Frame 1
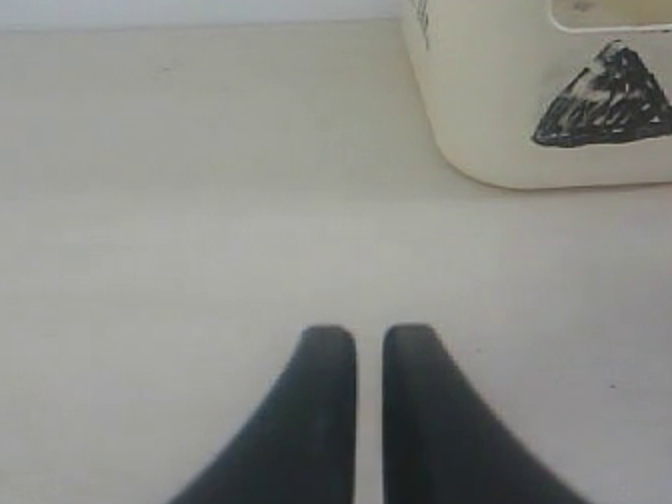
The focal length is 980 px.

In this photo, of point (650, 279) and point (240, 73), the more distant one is point (240, 73).
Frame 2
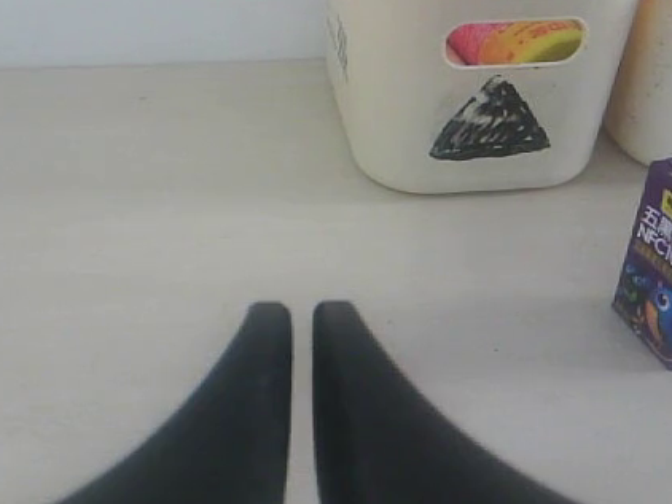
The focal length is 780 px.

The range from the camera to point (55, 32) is 64.4 centimeters.
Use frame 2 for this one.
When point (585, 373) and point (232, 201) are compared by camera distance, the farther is point (232, 201).
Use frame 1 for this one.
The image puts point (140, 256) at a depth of 46.6 centimeters.
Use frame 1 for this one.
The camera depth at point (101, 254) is 46.9 centimeters.
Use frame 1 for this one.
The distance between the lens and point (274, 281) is 44.9 centimeters.
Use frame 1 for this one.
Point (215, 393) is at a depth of 39.3 centimeters.
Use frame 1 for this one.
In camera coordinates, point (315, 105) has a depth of 58.4 centimeters.
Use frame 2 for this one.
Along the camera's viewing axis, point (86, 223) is 47.6 centimeters out.
